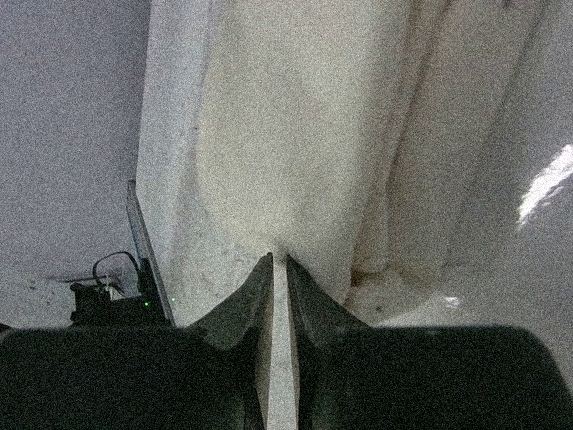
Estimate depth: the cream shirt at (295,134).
Roughly 15.0cm.

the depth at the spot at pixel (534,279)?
Looks like 11.2cm.

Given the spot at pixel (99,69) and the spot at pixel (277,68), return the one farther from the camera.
The spot at pixel (99,69), by depth.

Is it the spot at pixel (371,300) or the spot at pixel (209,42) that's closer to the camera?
The spot at pixel (371,300), I think.

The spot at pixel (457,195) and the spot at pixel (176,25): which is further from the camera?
The spot at pixel (176,25) is further away.

